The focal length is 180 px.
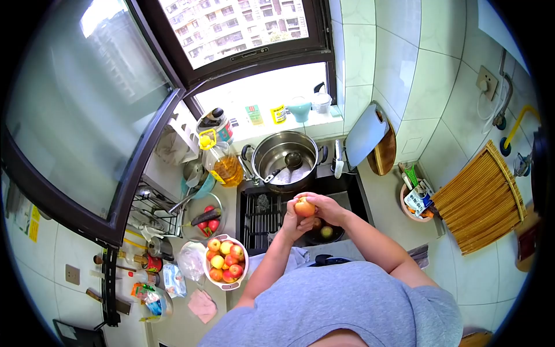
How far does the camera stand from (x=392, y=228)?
70.4cm

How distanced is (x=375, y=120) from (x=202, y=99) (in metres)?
0.884

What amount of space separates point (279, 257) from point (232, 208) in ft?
1.680

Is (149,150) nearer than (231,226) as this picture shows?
Yes

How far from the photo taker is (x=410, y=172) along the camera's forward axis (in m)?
0.677

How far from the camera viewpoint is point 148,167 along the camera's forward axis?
0.728m

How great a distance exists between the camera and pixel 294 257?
27.68 inches

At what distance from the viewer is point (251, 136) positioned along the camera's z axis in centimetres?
93.7

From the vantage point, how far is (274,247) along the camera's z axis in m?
0.467

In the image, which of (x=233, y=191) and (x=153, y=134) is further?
(x=233, y=191)

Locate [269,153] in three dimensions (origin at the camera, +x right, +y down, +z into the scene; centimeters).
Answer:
(-2.6, -9.4, 91.6)

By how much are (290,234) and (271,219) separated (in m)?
0.452

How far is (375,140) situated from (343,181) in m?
0.391

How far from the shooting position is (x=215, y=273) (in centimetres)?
63.6

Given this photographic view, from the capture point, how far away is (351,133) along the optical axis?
89.7 cm

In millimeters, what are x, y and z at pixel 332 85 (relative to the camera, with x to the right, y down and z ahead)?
(305, -453, 815)

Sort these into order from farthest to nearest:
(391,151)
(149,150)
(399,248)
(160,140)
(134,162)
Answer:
(160,140) > (391,151) > (149,150) > (134,162) > (399,248)

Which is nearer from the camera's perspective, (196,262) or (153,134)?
(153,134)

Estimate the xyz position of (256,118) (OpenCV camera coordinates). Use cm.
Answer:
(-9.0, -27.5, 87.3)

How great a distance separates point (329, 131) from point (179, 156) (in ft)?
2.647

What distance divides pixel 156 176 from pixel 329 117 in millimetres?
985

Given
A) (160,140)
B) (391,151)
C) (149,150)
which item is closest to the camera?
(149,150)

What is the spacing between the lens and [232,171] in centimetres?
95.3
